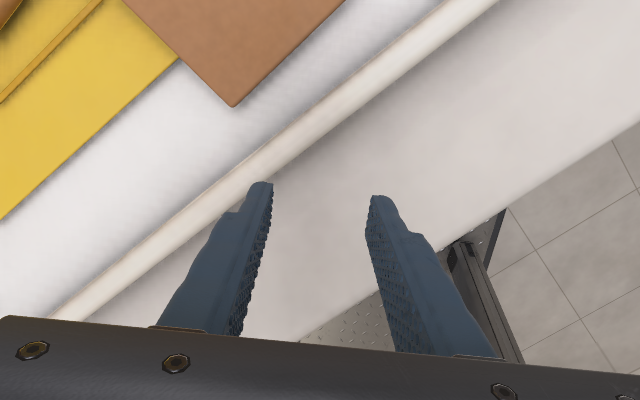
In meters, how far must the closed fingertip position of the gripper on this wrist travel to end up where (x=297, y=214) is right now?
0.089

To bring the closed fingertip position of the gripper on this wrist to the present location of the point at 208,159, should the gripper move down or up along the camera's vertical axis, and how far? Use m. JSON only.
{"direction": "up", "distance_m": 0.033}

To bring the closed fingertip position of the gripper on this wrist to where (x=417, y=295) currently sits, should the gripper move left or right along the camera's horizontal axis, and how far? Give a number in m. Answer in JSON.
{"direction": "right", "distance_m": 0.029}

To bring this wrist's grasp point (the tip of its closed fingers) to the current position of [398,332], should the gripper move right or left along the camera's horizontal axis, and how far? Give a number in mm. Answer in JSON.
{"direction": "right", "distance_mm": 26}

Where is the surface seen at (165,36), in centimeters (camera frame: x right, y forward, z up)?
(-8.7, 22.0, 9.2)

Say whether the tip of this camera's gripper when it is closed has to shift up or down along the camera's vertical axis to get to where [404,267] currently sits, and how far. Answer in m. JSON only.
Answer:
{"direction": "down", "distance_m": 0.018}

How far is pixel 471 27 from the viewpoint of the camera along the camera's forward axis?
25.1 cm

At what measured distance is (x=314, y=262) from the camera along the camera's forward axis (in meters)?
0.310

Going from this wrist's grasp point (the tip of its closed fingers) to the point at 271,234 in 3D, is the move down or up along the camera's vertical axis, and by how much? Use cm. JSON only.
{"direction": "down", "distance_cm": 2.1}

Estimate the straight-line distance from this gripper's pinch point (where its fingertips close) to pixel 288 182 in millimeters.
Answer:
83

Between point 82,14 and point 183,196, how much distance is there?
0.123 meters

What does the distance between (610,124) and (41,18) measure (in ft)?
1.219

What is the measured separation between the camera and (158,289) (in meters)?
0.317

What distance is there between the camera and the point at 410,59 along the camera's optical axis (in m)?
0.222

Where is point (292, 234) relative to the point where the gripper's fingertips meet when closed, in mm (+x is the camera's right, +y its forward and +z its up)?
(-21, 93, -21)

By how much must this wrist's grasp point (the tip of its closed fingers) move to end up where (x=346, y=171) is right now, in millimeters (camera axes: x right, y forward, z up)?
(19, 75, 26)

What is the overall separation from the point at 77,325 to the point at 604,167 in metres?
1.254

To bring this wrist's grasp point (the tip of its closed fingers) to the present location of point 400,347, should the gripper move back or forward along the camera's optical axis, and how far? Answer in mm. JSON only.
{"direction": "back", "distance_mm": 84}

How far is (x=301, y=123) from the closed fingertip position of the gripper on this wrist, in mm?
59

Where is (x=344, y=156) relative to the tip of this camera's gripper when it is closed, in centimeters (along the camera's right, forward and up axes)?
(1.7, 7.2, 3.6)
